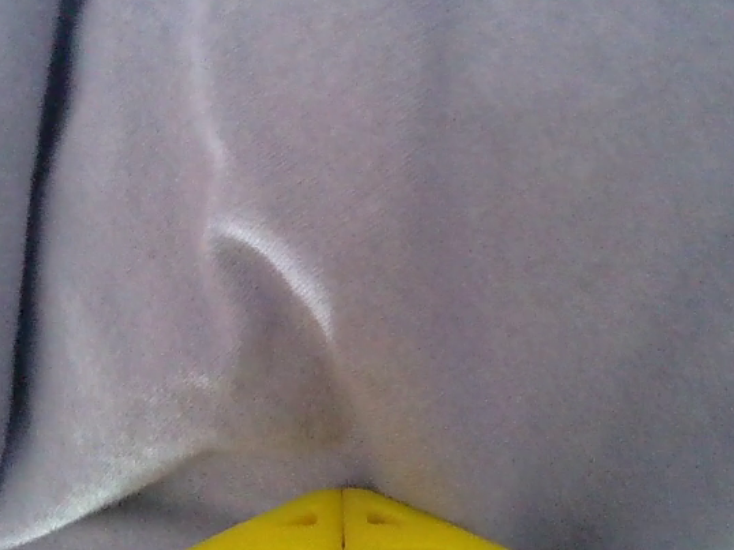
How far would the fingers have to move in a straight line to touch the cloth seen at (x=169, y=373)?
1.6 inches.
